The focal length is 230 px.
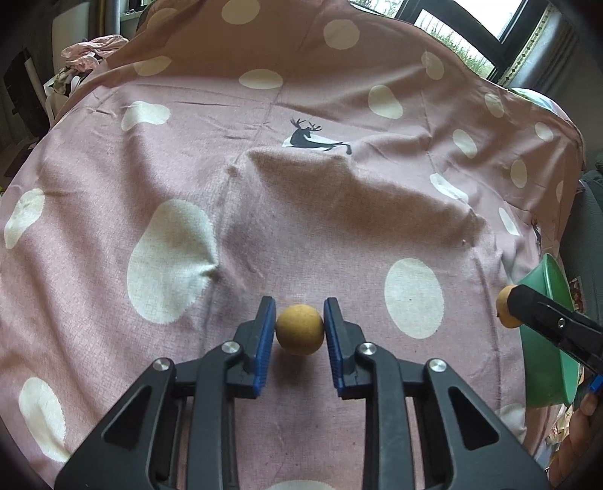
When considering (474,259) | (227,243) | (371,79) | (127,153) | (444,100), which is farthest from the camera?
(444,100)

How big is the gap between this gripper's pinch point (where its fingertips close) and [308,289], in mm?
22

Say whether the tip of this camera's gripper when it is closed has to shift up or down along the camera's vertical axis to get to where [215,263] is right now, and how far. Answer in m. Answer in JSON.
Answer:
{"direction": "up", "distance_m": 0.027}

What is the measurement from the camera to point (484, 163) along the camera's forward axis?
353mm

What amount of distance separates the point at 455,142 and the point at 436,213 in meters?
0.265

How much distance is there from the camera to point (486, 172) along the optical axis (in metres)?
0.353

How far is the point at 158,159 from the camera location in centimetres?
14.1

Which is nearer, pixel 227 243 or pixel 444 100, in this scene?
pixel 227 243

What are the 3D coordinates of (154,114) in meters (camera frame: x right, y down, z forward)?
(-0.163, -0.146, 0.186)

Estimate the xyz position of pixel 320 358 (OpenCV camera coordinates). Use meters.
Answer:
(0.011, 0.068, 0.129)

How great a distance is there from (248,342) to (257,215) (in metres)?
0.088

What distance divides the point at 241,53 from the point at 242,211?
33.6 centimetres

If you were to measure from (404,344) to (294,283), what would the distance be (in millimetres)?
94

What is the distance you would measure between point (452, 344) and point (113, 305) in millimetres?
249

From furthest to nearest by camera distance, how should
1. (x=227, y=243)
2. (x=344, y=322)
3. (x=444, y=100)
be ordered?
(x=444, y=100) > (x=227, y=243) > (x=344, y=322)

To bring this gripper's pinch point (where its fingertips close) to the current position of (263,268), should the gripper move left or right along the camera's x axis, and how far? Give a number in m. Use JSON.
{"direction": "left", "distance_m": 0.024}

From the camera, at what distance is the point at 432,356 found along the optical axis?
0.147 metres

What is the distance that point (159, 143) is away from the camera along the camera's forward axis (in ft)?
0.523

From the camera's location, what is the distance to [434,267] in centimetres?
19.1

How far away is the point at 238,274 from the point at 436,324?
160mm

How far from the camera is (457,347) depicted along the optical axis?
153 millimetres

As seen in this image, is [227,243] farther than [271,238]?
No

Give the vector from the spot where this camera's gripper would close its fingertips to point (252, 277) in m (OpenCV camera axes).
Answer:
(-0.030, -0.016, 0.006)

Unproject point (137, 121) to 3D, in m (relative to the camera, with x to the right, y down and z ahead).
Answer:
(-0.166, -0.127, 0.163)

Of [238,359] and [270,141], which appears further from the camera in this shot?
[270,141]

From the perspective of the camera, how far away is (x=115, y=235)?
120 mm

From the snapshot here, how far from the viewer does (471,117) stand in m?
0.341
